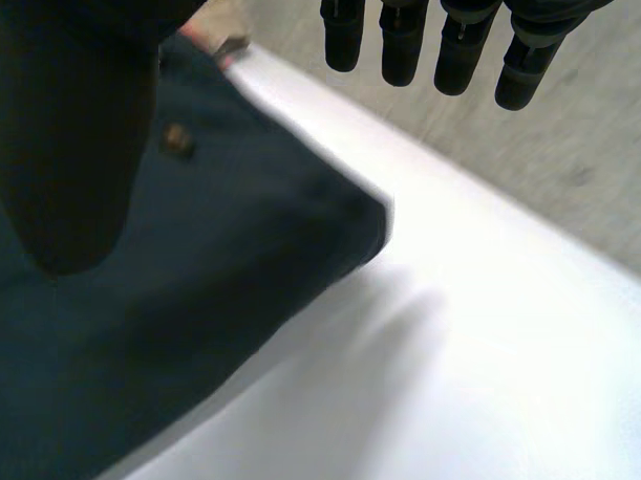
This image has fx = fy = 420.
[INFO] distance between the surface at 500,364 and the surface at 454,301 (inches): 2.1
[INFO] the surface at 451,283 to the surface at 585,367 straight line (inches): 4.3
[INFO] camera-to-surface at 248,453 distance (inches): 6.4
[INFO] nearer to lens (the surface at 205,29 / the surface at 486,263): surface at 486,263
